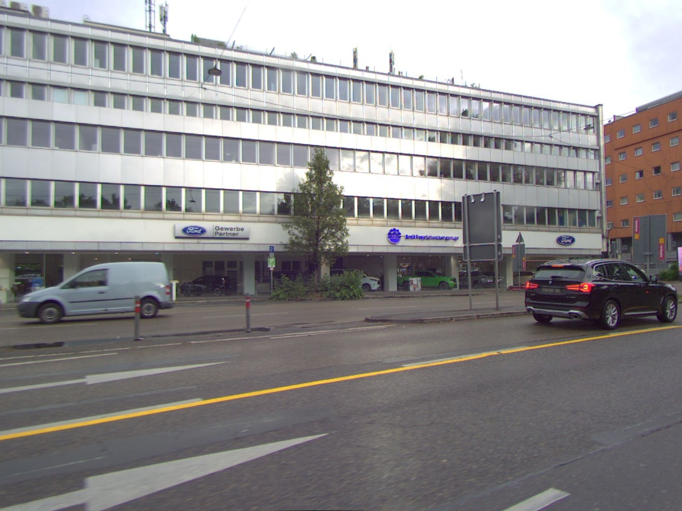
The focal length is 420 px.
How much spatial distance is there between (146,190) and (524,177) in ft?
117

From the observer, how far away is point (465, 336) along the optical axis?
343 inches

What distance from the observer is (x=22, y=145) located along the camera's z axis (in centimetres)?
2423

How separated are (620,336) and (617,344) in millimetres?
1034

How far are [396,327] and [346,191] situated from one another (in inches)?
899

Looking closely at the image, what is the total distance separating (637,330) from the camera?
9.26 m

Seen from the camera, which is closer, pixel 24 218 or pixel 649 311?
pixel 649 311

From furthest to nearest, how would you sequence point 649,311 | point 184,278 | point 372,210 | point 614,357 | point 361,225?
point 372,210 → point 361,225 → point 184,278 → point 649,311 → point 614,357

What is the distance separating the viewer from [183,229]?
27.0 meters

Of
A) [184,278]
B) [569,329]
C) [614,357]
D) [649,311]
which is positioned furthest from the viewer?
[184,278]

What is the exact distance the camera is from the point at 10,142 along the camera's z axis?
2413 centimetres

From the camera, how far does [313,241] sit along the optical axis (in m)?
27.1

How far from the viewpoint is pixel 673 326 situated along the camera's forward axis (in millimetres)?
9889

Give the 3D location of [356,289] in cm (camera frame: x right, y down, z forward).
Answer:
(100, 217, 2761)

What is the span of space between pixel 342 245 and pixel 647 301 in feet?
60.7

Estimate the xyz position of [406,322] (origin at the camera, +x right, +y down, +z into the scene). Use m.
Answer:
(1.64, 1.64, 10.77)

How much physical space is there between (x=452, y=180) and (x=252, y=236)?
56.5 ft

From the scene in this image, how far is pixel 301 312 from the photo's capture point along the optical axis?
13.7m

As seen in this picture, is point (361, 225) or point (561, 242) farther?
point (561, 242)

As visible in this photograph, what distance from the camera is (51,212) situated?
24.6m

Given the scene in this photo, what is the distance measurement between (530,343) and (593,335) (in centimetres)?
206

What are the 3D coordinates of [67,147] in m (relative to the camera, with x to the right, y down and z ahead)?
(-16.88, -6.40, 25.26)

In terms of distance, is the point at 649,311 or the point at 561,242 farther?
the point at 561,242
